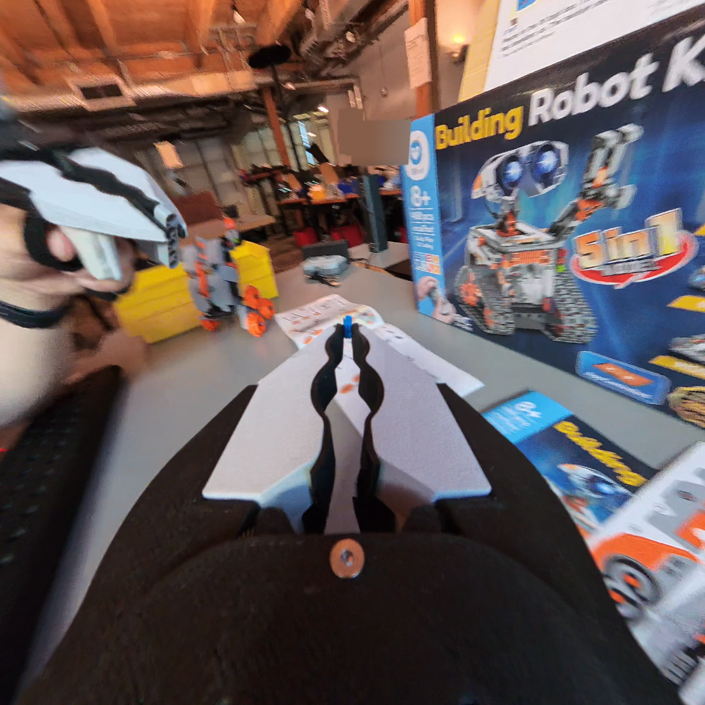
> how far apart the spot at pixel (x=344, y=387) and the spot at pixel (x=97, y=309)
In centimetres, please.
161cm.
> Is the distance from the camera to the spot at pixel (x=30, y=673) smaller than the distance from the camera to the spot at pixel (x=7, y=36)?
Yes.
> What's the distance between the spot at pixel (x=28, y=101) and the spot at pixel (x=7, y=36) (centimetres)?
67cm.
